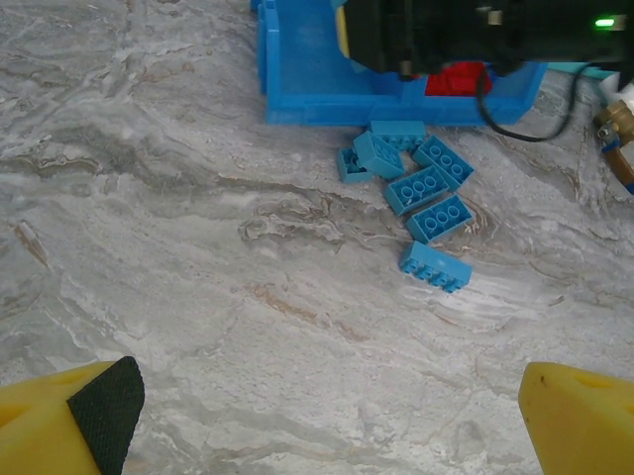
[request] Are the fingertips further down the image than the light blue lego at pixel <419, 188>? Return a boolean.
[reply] True
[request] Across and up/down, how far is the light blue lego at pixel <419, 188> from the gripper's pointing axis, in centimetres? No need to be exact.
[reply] right 10, then down 6
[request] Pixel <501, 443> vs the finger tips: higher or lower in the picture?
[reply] Lower
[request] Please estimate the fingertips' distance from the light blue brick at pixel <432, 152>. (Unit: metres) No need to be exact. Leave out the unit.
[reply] 0.40
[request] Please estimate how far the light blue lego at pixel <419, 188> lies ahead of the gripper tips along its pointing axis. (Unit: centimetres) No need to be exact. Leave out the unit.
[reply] 34
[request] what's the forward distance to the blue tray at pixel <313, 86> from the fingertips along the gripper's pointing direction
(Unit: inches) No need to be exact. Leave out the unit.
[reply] 17
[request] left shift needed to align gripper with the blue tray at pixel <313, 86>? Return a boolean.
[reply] True
